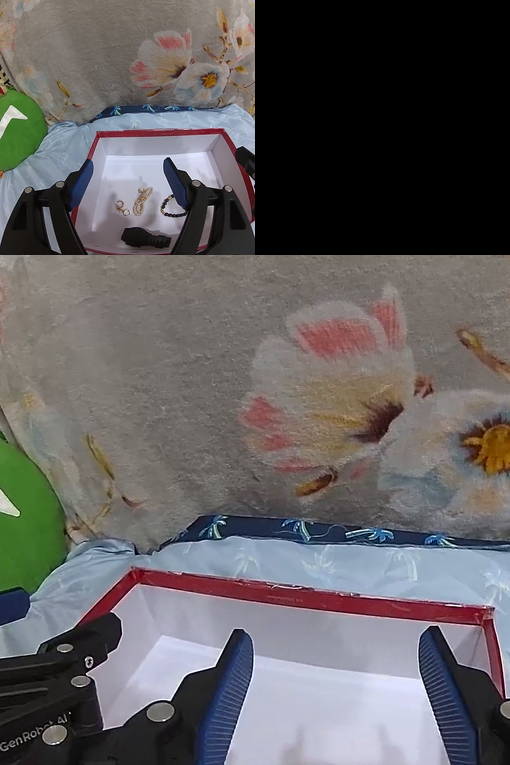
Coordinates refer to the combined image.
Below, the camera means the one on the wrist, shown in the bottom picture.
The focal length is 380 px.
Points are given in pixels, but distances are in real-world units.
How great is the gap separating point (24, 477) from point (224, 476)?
37.9cm

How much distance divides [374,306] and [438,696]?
0.299 metres

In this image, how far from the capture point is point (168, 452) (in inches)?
17.76

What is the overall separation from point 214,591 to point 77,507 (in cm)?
36.7

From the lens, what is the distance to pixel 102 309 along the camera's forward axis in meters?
0.356

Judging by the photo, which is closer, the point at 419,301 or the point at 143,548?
the point at 419,301

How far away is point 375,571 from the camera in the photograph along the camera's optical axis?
14.21 inches

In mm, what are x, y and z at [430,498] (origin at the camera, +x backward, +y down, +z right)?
(-378, -15, 187)

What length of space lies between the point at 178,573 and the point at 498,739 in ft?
1.013

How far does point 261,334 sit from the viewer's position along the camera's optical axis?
1.063ft

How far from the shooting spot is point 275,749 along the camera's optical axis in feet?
0.833

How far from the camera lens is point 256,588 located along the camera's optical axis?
1.006 ft

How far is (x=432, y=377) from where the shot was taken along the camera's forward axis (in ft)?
0.984

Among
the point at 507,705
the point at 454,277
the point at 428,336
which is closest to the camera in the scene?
the point at 507,705

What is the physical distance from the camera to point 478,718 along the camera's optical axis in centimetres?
6.3

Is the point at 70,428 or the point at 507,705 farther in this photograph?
the point at 70,428

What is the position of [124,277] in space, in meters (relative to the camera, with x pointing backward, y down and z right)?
(-0.326, -0.240, -0.148)
